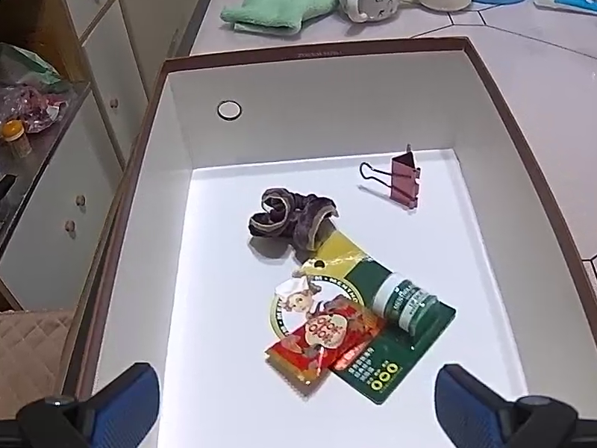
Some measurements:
the red snack packet at (334, 334)_width	39mm
viewer distance to the green cloth at (276, 10)	667mm
distance camera to the red snack packet at (334, 334)	356mm
point-to-point distance the box at (239, 125)–the red snack packet at (334, 334)	208mm
